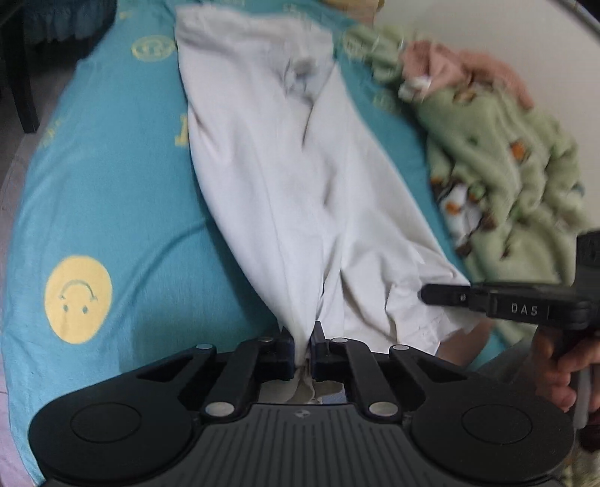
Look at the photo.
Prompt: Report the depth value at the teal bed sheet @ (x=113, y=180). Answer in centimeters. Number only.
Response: 21.4

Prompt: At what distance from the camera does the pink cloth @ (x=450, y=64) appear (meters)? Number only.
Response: 0.465

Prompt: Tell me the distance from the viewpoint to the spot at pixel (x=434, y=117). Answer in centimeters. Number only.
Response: 49.0

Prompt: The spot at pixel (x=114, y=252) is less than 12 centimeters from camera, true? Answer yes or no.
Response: No

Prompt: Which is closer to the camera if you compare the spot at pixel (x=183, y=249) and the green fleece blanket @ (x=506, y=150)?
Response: spot at pixel (x=183, y=249)

